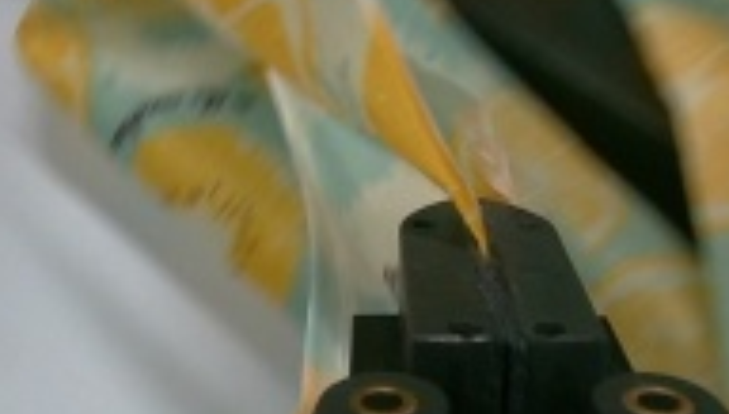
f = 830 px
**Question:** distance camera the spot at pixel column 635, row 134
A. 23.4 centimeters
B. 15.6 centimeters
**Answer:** B

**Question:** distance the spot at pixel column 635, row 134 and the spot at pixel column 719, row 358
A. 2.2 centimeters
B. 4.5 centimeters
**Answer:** B

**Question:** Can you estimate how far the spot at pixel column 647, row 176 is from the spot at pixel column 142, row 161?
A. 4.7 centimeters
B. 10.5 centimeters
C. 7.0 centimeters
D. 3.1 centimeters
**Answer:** B

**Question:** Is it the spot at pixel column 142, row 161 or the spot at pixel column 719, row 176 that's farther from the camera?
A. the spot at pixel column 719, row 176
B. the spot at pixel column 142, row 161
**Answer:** B

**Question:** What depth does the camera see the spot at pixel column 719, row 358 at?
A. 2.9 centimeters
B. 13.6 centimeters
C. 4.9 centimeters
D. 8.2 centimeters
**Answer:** B

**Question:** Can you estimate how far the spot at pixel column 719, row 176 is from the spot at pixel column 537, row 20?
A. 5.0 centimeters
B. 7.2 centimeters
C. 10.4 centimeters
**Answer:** A

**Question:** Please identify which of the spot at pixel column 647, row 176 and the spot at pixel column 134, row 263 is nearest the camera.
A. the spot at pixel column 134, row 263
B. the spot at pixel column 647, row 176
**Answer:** B

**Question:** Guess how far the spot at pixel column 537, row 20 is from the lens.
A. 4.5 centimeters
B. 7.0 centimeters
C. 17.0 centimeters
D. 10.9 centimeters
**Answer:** C

